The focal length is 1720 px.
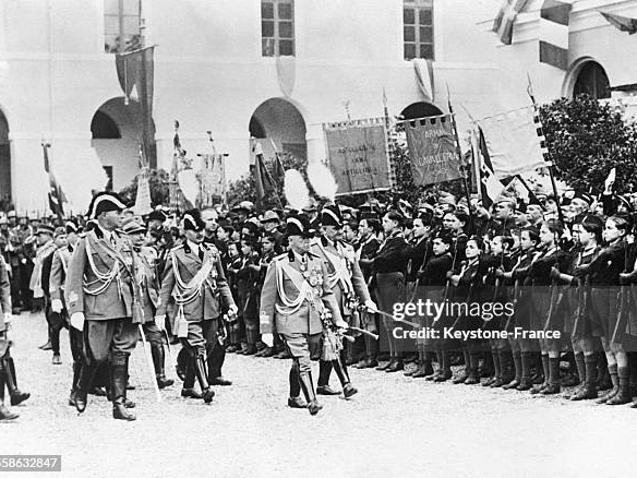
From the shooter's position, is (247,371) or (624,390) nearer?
(624,390)

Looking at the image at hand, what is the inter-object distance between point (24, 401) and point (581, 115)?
20.0 feet

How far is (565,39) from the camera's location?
54.6 ft

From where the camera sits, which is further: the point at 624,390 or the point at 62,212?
the point at 62,212

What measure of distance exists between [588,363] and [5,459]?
377 centimetres

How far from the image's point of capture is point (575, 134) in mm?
15000

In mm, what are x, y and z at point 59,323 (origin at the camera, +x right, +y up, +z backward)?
(-2191, -715, -14572)

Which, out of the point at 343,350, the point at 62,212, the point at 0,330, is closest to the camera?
the point at 0,330

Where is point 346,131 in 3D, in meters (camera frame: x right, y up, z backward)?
(0.23, 0.90, -14.46)

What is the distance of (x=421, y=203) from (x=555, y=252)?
3.67 meters

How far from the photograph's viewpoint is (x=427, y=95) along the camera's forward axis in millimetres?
14934

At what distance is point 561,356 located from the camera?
37.8 feet

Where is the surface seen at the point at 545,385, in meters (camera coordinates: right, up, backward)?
(1.46, -0.94, -11.05)

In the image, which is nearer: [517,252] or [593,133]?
[517,252]

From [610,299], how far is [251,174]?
583cm

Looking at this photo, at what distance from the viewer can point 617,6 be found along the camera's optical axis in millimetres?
15309

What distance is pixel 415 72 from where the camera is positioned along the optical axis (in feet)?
46.9

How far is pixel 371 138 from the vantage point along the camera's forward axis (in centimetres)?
1456

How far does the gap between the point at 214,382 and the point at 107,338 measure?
77.7 inches

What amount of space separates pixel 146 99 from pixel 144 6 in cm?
173

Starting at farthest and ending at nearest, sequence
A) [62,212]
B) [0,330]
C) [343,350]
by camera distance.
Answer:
[62,212], [343,350], [0,330]

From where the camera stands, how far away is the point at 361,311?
12.9 m

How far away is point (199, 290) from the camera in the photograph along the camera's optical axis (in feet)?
38.1
